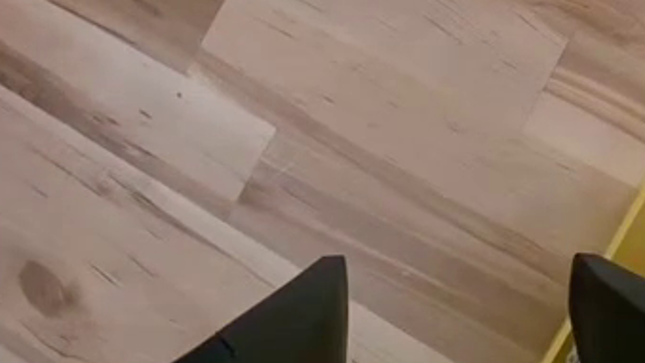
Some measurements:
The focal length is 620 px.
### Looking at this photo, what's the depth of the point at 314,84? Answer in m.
approximately 0.255 metres

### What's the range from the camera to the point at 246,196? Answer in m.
approximately 0.259 metres

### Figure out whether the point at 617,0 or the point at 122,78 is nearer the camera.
the point at 617,0

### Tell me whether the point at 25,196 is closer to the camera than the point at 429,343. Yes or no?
no

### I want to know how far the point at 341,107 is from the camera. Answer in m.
approximately 0.250 metres

